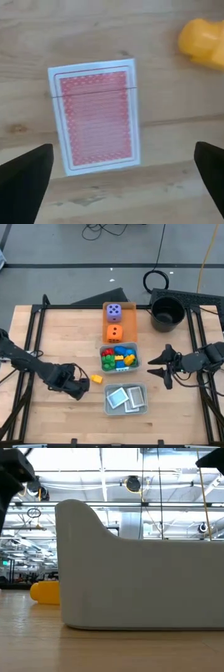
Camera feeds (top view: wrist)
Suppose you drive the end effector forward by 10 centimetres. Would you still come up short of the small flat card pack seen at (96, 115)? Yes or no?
no
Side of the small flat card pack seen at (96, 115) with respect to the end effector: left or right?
left
